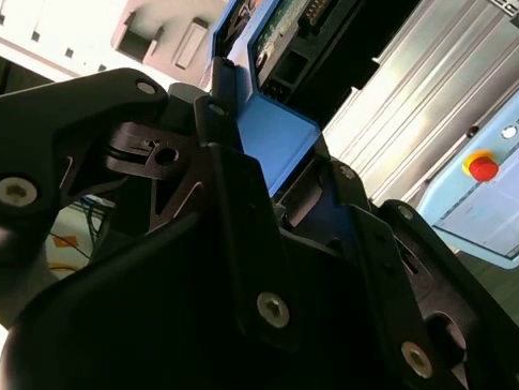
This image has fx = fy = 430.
I'm curious how wide the red button at pixel <482, 167> is. Use millimeters.
From the image, the width of the red button at pixel <482, 167> is estimated at 34 mm.

